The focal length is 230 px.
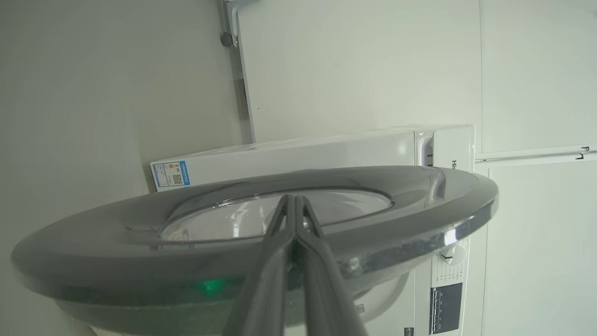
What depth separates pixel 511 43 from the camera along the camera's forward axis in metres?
0.778

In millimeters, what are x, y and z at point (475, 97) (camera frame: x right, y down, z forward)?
(646, -245, 823)

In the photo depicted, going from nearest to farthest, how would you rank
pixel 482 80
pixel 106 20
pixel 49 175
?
pixel 49 175 < pixel 106 20 < pixel 482 80

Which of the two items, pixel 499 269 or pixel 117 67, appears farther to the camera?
pixel 499 269

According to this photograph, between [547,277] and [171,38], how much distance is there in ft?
5.439

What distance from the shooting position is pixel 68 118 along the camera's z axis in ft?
1.466

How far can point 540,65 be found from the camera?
0.770 metres

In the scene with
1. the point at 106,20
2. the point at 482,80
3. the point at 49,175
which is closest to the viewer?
the point at 49,175

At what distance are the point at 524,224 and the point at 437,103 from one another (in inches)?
22.15

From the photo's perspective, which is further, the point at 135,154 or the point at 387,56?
the point at 387,56

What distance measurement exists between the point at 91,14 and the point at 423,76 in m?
1.009

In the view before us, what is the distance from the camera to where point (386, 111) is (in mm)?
860

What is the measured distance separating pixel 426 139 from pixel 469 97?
0.572 m

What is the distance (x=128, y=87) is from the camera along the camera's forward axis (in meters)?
0.599

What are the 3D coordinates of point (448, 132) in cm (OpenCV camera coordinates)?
(29.0, -6.1, 43.9)

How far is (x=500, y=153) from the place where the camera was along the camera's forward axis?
0.822 meters

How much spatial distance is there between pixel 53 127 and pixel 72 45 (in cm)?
19.2

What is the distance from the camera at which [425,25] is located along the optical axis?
0.816 meters

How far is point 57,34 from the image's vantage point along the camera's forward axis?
43.7 centimetres

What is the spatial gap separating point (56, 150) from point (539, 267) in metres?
1.520

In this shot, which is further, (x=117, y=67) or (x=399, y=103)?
(x=399, y=103)

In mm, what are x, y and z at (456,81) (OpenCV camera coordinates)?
(578, -304, 825)

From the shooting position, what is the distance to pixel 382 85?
852 mm
